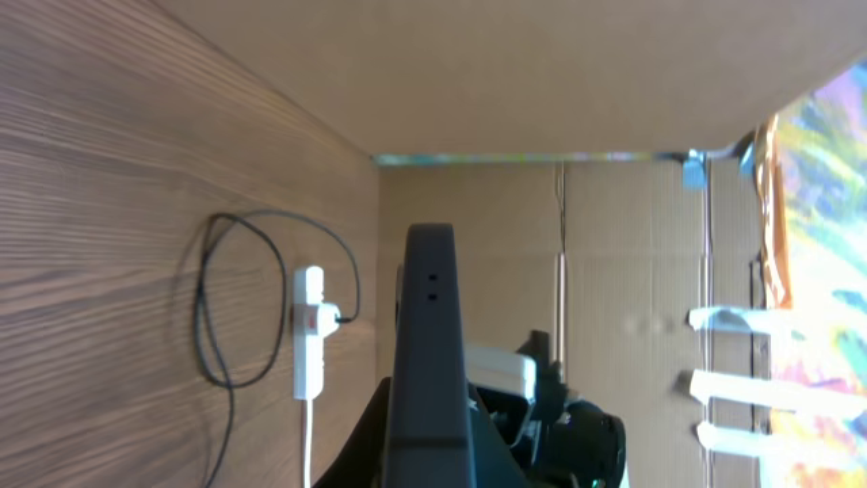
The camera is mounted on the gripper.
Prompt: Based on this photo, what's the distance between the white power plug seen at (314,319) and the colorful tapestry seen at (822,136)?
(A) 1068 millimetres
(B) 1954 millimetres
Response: (A) 1068 millimetres

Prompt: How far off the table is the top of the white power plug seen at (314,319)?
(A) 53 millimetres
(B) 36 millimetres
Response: (A) 53 millimetres

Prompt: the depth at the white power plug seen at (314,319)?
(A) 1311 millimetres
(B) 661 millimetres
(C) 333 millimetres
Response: (B) 661 millimetres

